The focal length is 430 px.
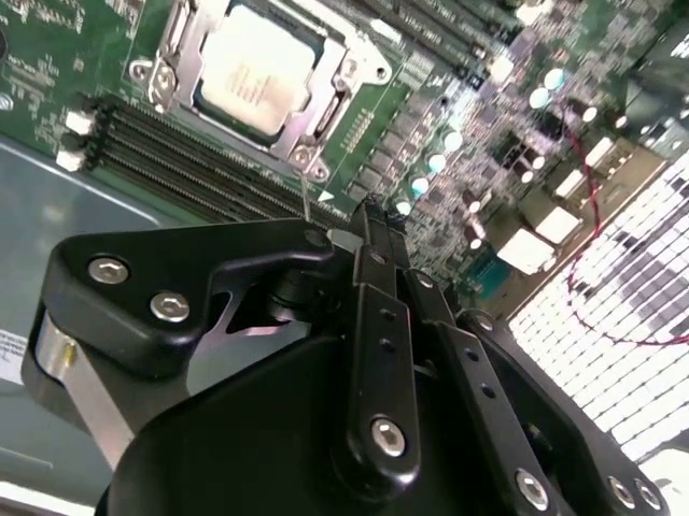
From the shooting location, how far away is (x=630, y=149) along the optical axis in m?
0.193

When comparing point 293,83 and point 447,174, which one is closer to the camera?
point 293,83

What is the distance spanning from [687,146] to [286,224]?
0.169 m

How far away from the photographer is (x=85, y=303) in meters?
0.066

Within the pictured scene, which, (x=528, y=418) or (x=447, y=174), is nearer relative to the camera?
(x=528, y=418)

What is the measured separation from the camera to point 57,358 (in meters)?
0.073

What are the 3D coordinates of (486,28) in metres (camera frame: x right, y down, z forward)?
(0.060, -0.095, 0.177)

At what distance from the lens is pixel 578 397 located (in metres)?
0.162

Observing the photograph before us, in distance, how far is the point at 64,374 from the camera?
2.93 inches

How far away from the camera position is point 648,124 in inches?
7.43

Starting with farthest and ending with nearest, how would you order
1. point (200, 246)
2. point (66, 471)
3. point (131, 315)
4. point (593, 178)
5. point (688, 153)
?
point (593, 178)
point (688, 153)
point (66, 471)
point (200, 246)
point (131, 315)

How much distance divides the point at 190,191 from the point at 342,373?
0.571 ft

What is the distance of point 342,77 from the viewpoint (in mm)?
188

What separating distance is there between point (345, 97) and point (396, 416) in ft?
0.523

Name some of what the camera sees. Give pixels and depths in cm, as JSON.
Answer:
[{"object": "thin metal rod", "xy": [305, 199], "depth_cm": 22.2}, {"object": "cpu cover", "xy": [323, 54], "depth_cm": 18.2}]

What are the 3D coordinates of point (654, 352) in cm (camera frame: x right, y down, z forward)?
(10.6, 3.3, 14.4)

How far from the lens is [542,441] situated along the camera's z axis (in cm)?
9.1

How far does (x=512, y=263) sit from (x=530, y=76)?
0.282 feet
